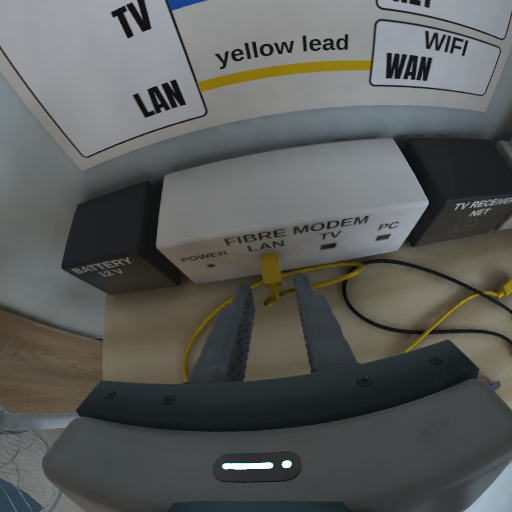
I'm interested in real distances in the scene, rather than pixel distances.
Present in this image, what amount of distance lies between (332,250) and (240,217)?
0.092m

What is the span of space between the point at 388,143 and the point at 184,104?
0.584 feet

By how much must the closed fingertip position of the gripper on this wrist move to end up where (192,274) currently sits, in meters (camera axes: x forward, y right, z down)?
(0.035, -0.075, -0.013)

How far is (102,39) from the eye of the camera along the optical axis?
4.09 inches

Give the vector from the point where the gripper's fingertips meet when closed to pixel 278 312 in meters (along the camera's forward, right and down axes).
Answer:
(0.035, 0.007, 0.023)

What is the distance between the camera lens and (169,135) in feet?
0.631

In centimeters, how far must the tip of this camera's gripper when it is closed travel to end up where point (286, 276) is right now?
5.3

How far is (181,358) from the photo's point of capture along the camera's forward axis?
0.772 feet

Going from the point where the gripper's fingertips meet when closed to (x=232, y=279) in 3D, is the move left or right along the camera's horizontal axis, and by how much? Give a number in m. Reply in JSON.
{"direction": "left", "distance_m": 0.039}

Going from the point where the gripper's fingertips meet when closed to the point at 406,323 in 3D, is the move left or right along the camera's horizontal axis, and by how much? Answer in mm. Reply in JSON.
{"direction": "right", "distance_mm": 131}

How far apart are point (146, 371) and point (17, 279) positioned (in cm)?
46.7

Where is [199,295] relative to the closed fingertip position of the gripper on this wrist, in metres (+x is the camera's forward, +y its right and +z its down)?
(0.055, -0.073, 0.011)

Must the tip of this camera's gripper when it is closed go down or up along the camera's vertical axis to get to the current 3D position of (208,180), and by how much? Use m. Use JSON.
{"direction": "up", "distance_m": 0.094}

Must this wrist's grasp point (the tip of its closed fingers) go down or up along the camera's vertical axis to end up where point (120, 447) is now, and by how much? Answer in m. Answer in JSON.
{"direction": "down", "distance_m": 0.019}

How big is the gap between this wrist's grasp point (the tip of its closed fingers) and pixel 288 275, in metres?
0.053

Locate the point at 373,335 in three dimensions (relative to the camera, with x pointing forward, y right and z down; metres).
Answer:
(0.216, 0.110, 0.074)

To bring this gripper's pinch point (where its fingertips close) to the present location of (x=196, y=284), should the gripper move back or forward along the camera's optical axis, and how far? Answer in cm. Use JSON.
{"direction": "forward", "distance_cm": 6.1}

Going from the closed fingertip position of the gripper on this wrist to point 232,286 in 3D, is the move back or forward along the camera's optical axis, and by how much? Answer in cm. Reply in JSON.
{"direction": "forward", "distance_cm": 5.4}

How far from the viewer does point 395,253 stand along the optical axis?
0.245m

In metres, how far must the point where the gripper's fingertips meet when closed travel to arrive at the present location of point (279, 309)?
0.042
